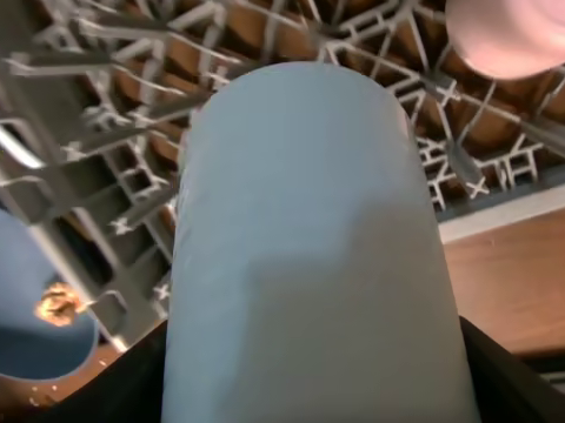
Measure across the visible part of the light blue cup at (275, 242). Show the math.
Actual size ≈ 6.2 cm
Edge pixels: (175, 242), (440, 242)
Size in pixels = 440 − 175 = 265 px
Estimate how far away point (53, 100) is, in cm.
28.3
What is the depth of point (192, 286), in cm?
7.8
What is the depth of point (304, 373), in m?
0.063
